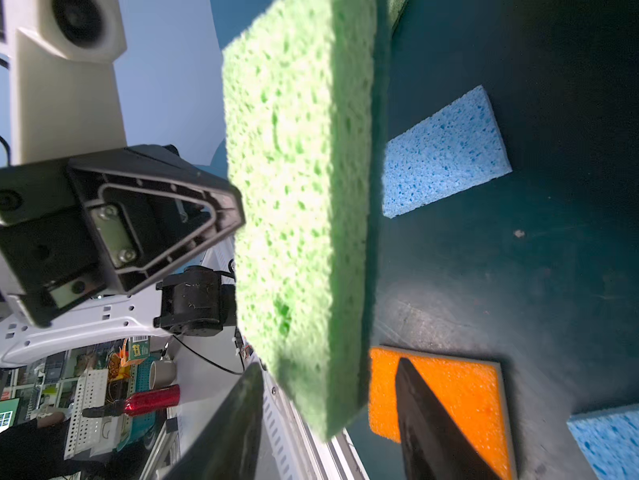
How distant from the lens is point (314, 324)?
90 millimetres

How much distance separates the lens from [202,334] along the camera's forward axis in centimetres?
40.6

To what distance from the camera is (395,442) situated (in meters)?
0.27

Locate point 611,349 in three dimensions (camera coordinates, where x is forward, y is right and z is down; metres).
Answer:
(0.166, 0.179, 0.062)

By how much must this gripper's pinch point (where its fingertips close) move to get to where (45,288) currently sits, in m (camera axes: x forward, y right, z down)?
(0.022, -0.118, -0.025)

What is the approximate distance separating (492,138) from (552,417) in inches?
7.49

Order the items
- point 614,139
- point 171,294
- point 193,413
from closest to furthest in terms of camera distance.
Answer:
point 614,139 → point 171,294 → point 193,413

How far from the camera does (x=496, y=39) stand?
23.1cm

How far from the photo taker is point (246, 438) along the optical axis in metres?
0.09

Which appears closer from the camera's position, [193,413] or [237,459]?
[237,459]

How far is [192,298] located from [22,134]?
0.29 m

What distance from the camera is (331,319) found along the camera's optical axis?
86mm

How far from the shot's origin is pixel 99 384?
1.35m

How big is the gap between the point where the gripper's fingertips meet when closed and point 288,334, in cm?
1.7

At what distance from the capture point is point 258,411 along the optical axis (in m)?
0.10

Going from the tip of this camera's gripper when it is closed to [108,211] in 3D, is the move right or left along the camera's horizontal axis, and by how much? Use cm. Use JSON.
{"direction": "left", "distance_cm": 9.6}

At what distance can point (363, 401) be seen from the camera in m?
0.10

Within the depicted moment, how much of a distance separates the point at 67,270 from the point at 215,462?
108mm

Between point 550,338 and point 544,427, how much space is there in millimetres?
55

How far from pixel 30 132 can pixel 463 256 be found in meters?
0.28

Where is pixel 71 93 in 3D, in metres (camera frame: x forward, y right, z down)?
(0.119, -0.112, -0.062)

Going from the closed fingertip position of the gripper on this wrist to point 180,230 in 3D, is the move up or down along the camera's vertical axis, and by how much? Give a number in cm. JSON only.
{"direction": "up", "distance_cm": 4.9}

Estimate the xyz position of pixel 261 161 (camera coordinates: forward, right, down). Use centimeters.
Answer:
(9.9, -2.1, -2.8)

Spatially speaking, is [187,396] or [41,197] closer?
[41,197]

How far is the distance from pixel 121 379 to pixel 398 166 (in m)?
1.71

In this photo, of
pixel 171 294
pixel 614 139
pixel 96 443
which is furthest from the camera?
pixel 96 443
